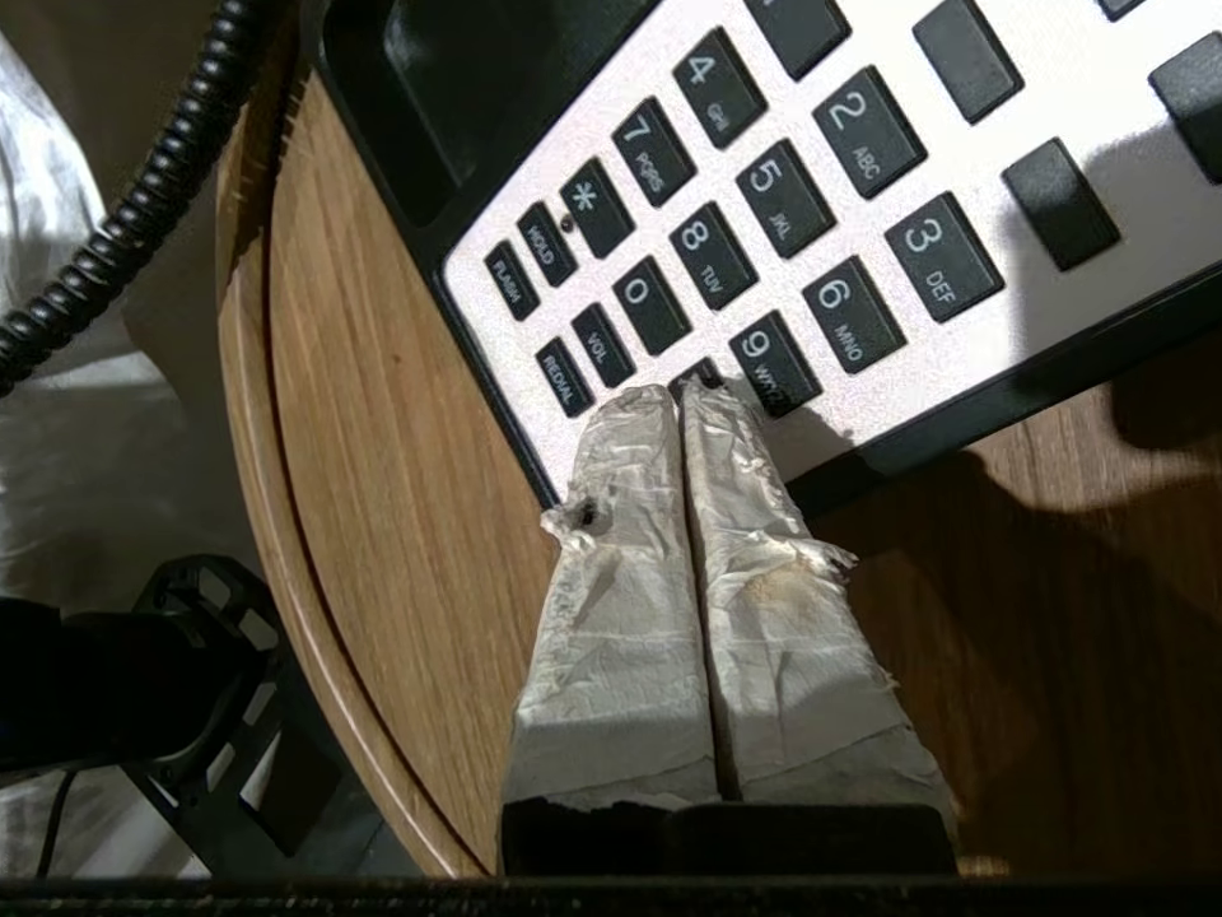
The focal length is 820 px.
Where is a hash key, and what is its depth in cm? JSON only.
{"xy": [937, 246], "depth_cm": 10.7}
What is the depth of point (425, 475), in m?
0.239
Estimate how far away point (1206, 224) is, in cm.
9.0
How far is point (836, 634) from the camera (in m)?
0.081
